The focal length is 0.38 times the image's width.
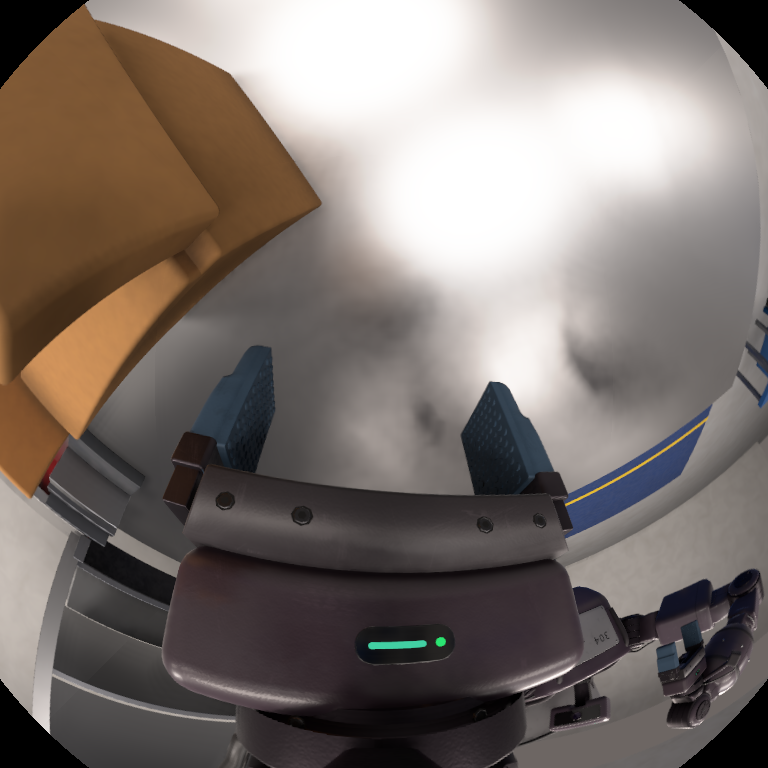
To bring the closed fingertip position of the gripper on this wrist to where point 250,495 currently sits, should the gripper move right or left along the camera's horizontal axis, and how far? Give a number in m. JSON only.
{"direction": "left", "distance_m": 0.027}

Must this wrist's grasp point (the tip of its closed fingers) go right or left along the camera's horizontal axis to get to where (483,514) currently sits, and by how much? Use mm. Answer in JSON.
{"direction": "right", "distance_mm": 28}

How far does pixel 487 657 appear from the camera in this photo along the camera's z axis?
37mm

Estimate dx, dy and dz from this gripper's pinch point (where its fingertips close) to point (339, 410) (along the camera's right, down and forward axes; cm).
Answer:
(-3.8, 1.8, 13.2)

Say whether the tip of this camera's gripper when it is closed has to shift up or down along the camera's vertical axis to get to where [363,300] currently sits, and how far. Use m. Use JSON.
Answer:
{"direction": "up", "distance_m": 0.063}

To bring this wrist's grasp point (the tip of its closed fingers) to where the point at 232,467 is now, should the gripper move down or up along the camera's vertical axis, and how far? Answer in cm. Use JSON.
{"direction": "down", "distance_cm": 2.0}

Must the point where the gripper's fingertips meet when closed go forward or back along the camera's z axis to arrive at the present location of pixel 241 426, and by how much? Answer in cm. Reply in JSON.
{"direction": "back", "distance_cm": 4.5}

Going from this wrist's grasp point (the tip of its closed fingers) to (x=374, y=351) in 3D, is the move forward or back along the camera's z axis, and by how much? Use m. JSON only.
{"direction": "forward", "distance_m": 0.092}

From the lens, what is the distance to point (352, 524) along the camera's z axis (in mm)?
58

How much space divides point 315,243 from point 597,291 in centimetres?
21.9

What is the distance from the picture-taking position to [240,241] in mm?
61

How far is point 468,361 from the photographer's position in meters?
0.230

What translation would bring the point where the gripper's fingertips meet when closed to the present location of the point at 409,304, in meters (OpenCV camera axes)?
(0.021, -0.061, 0.067)

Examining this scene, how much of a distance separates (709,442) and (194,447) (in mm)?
4832

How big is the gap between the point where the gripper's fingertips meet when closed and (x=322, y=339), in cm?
10.3

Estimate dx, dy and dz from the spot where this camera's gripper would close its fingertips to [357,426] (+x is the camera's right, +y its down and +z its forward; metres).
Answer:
(-0.023, 0.035, 0.145)

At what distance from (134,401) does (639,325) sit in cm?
54.9

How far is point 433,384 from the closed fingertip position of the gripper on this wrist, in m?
0.122

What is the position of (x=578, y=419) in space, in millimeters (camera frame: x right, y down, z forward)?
(222, 40, 280)

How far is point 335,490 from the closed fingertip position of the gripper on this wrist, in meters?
0.071
